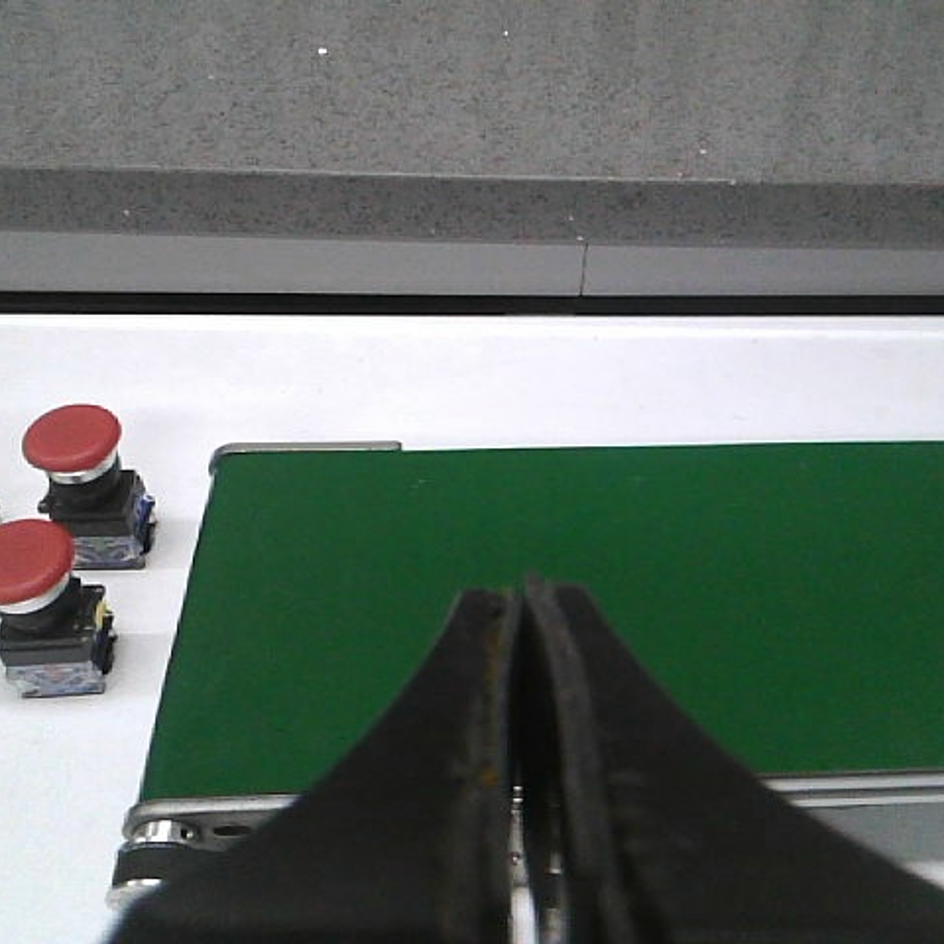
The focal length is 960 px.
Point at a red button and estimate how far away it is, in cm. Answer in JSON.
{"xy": [73, 437], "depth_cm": 40.0}
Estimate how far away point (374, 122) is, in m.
0.560
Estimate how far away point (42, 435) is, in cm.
39.9
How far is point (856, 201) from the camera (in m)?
0.543
